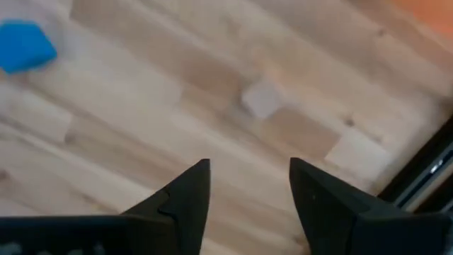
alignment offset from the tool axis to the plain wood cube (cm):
2.0 right; 0.3 up
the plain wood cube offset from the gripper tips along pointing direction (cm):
13.1
